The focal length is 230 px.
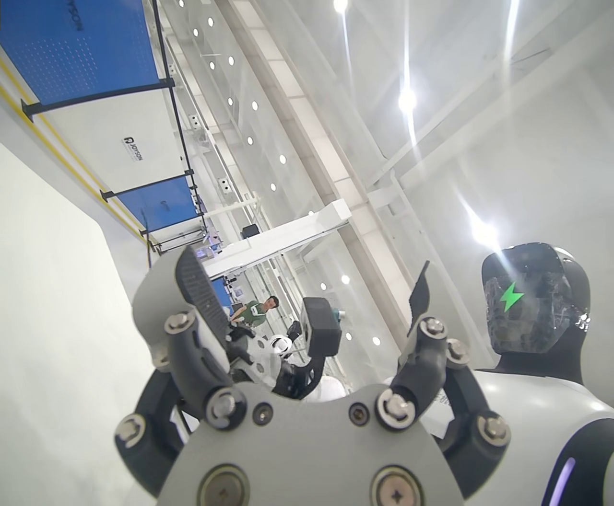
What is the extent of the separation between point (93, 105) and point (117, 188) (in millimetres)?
1109

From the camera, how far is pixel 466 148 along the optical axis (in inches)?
140.59

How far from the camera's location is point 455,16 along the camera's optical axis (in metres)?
2.86

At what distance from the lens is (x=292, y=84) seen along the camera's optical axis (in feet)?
19.39

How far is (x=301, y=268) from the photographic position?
7.61 m

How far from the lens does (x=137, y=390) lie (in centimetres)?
43.7

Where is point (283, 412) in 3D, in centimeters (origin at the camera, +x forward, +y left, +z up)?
(6.7, 0.8, -4.8)

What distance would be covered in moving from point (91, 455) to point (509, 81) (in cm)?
445.3

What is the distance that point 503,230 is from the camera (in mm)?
3452

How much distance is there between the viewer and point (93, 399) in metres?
0.32

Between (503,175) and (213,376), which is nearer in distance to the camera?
(213,376)

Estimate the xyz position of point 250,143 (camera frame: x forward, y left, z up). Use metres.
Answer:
(7.226, 1.957, 3.518)

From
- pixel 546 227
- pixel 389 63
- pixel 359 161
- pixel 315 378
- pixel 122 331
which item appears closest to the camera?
pixel 315 378

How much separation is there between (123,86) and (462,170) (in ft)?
14.74

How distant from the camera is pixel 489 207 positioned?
11.615 ft

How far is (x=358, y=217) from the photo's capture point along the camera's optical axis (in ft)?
17.91

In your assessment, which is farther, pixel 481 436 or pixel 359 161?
pixel 359 161

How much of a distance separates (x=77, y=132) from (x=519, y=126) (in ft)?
16.47

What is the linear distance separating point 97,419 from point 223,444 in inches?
16.46

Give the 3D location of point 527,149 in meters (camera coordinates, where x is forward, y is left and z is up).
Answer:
(2.873, -2.896, 1.400)

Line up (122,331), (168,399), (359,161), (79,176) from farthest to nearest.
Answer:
(359,161) → (79,176) → (122,331) → (168,399)

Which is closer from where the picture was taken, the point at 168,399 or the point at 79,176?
the point at 168,399

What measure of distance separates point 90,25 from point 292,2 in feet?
20.05
